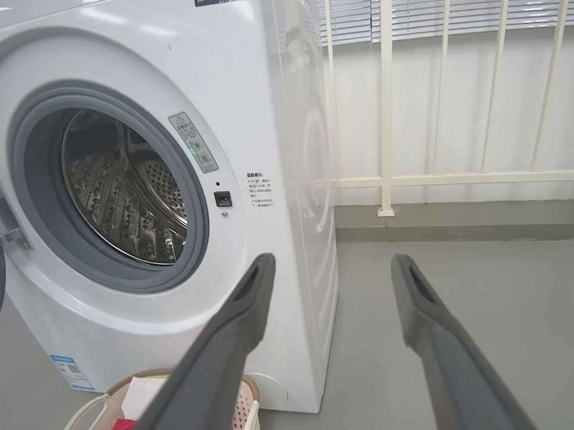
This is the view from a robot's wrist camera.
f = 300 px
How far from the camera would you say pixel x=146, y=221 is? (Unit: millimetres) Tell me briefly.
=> Maybe 882 mm.
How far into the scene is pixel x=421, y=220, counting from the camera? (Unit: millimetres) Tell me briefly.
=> Roughly 1282 mm from the viewpoint.
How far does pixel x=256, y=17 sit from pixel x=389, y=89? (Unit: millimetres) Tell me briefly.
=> The distance is about 976 mm.
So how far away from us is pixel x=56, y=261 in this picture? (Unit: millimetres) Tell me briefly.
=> Approximately 590 mm.
